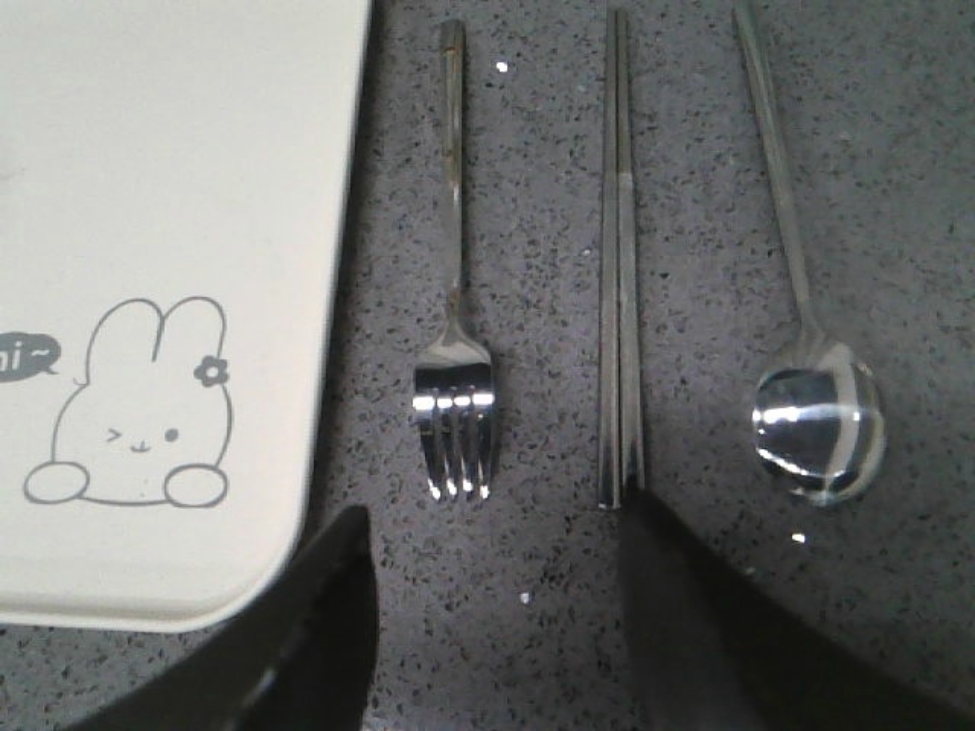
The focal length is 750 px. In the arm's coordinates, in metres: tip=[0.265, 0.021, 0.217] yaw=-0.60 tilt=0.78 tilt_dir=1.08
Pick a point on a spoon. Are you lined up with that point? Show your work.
Spoon: at (817, 418)
Going straight down, the gripper lands at: (541, 609)
Offset right in the image ~ 0.083 m
Offset up in the image ~ 0.051 m
Image right, in the arm's axes = (cos(yaw), sin(yaw)) = (cos(-0.60), sin(-0.60)) = (0.825, -0.565)
Image up, in the arm's axes = (-sin(yaw), cos(yaw)) = (0.565, 0.825)
Move = offset right * image right + offset up * image up = 0.083 * (0.825, -0.565) + 0.051 * (0.565, 0.825) = (0.097, -0.005) m
Goal = tip + move = (0.265, 0.021) + (0.097, -0.005) = (0.362, 0.016) m
Length of the move = sqrt(0.097**2 + (-0.005)**2) = 0.097 m
Lined up (within 0.02 m)? 0.097 >= 0.02, so no
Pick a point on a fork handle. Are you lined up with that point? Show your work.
Fork handle: at (451, 31)
Going straight down, the gripper lands at: (541, 609)
Offset right in the image ~ -0.024 m
Offset up in the image ~ 0.211 m
Image right, in the arm's axes = (cos(yaw), sin(yaw)) = (cos(-0.60), sin(-0.60)) = (0.825, -0.565)
Image up, in the arm's axes = (-sin(yaw), cos(yaw)) = (0.565, 0.825)
Move = offset right * image right + offset up * image up = -0.024 * (0.825, -0.565) + 0.211 * (0.565, 0.825) = (0.099, 0.188) m
Goal = tip + move = (0.265, 0.021) + (0.099, 0.188) = (0.364, 0.209) m
Length of the move = sqrt(0.099**2 + 0.188**2) = 0.212 m
Lined up (within 0.02 m)? 0.212 >= 0.02, so no
